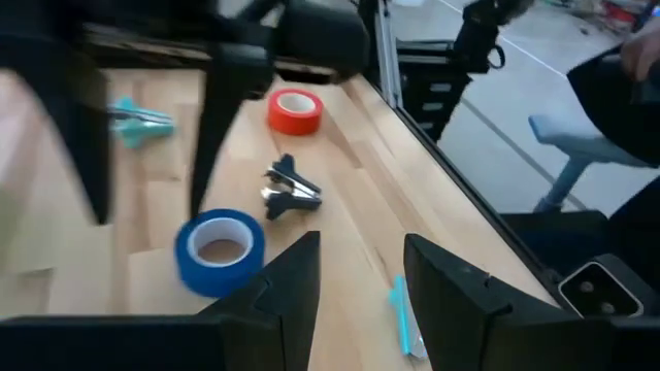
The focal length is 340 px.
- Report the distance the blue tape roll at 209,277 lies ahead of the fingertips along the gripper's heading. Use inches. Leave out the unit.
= 3.3
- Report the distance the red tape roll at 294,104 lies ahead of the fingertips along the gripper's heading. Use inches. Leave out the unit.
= 12.0
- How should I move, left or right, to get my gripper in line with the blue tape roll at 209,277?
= left
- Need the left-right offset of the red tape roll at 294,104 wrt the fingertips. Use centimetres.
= left 5.6
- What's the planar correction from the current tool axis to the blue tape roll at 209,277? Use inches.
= left 3.5, then down 2.8
